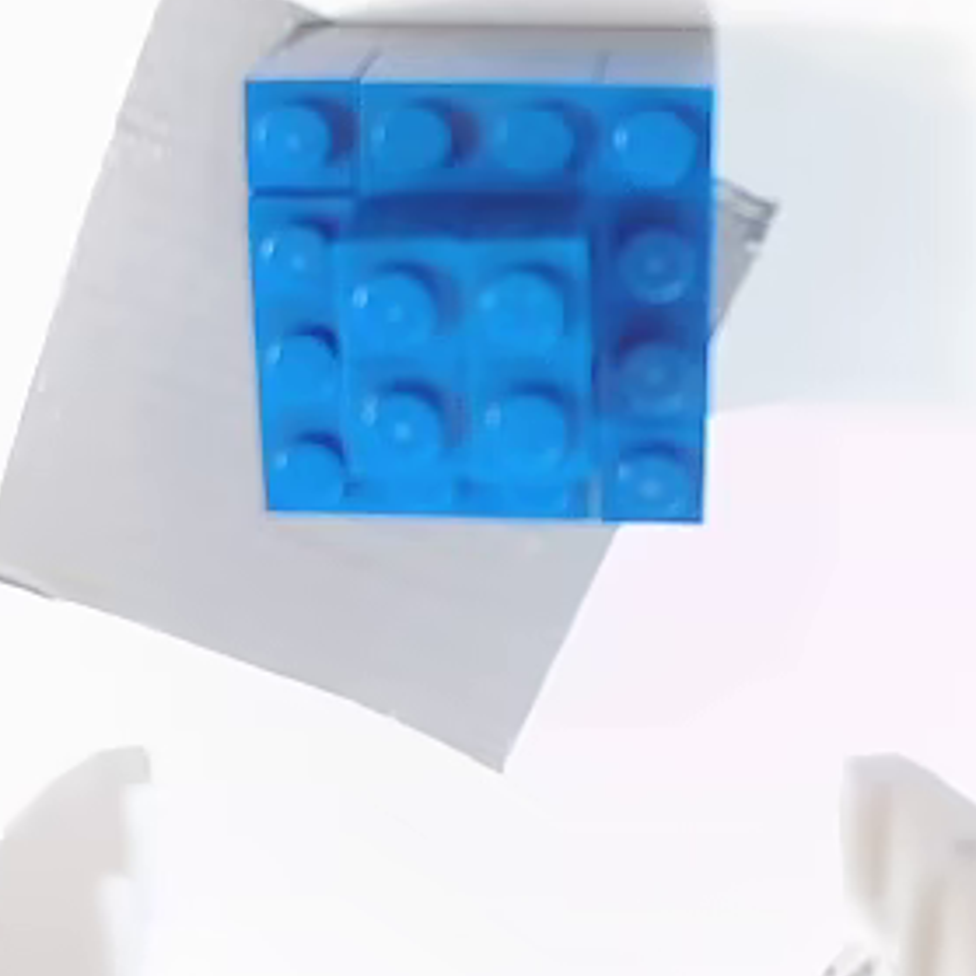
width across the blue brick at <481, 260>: 32mm
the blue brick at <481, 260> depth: 124mm
